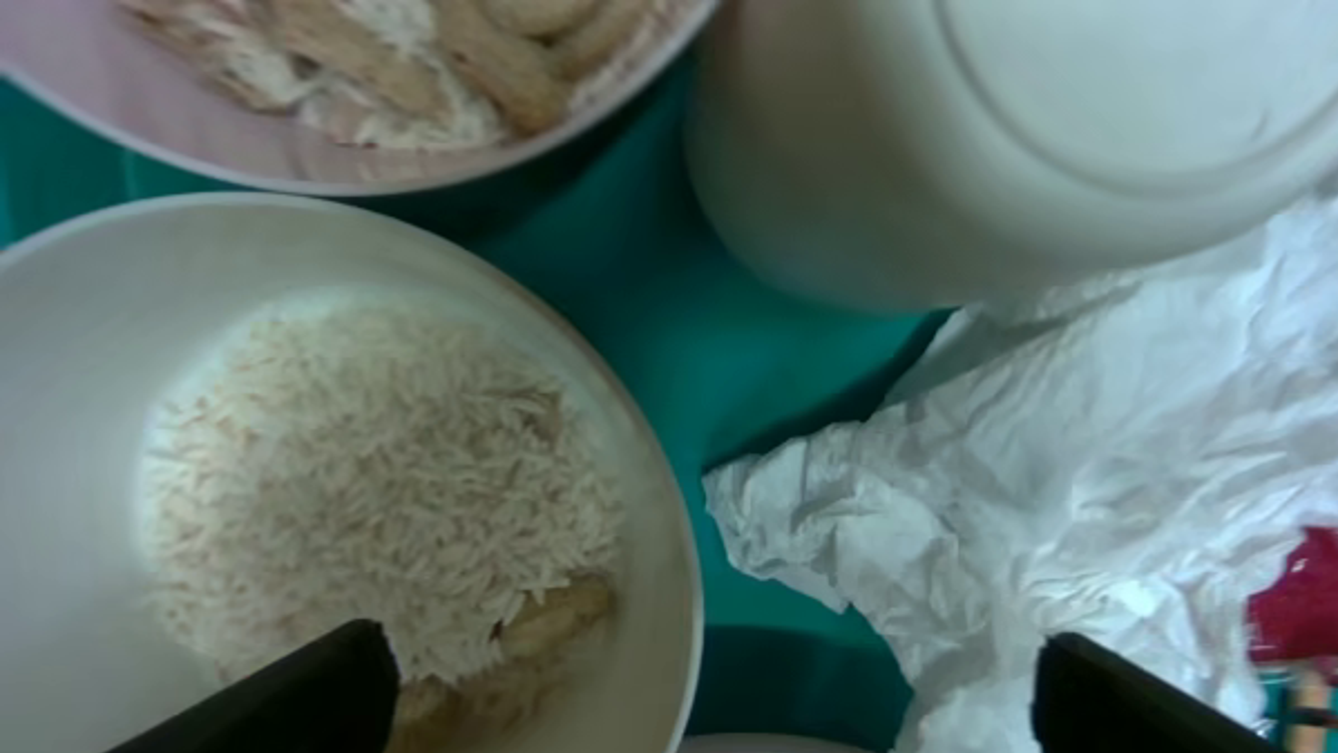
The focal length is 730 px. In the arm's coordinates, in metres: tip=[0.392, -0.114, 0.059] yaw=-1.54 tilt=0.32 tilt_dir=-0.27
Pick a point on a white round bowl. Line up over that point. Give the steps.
White round bowl: at (126, 287)
Going straight down, the gripper lands at: (703, 619)
Error right in the image ≈ -0.084 m
Error up in the image ≈ 0.049 m
Image right, in the arm's axes = (cos(yaw), sin(yaw)) = (cos(-1.54), sin(-1.54)) = (0.031, -1.000)
Image up, in the arm's axes = (-sin(yaw), cos(yaw)) = (1.000, 0.031)
Move = error right × image right + error up × image up = -0.084 × (0.031, -1.000) + 0.049 × (1.000, 0.031) = (0.046, 0.086) m
Target = tip + move = (0.392, -0.114) + (0.046, 0.086) = (0.438, -0.028) m
Length of the move = √(0.046² + 0.086²) = 0.098 m
Lined up before the move (within 0.02 m)? 0.098 ≥ 0.02, so no
